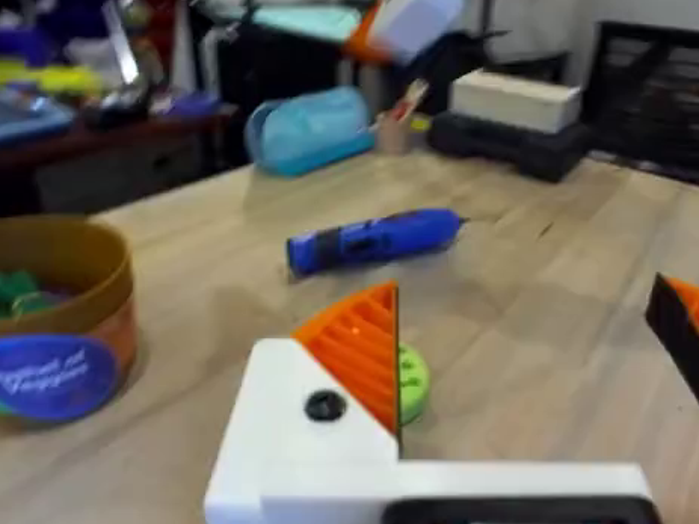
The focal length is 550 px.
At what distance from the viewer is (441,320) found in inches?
19.88

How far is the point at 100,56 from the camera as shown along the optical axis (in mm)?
1352

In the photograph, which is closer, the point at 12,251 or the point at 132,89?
the point at 12,251

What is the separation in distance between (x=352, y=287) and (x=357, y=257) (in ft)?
0.12

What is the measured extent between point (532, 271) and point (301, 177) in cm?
35.6

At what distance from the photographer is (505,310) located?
0.53 metres

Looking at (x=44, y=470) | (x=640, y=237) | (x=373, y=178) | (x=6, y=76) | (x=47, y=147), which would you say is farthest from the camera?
(x=6, y=76)

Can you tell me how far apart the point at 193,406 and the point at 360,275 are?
0.737 ft

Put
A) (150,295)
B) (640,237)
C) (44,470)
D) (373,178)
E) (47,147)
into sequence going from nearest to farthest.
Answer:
(44,470), (150,295), (640,237), (373,178), (47,147)

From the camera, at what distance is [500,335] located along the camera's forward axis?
1.602 ft

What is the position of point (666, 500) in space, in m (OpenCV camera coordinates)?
(0.206, 0.155, 0.341)

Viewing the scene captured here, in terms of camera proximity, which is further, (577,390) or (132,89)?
(132,89)

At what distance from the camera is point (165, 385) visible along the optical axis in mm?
417

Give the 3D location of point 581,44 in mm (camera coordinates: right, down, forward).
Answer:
(1113, -1041, 2557)

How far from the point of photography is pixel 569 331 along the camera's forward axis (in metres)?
0.50

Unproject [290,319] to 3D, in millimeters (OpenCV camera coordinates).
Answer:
(-52, 51, 495)

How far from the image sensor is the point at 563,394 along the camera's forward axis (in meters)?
0.42

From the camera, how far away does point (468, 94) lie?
90.2cm

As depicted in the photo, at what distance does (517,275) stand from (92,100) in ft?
3.35

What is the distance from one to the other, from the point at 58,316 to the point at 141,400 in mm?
95

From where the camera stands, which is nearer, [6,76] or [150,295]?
[150,295]

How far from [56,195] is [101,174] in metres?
0.22

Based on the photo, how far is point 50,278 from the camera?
458 millimetres
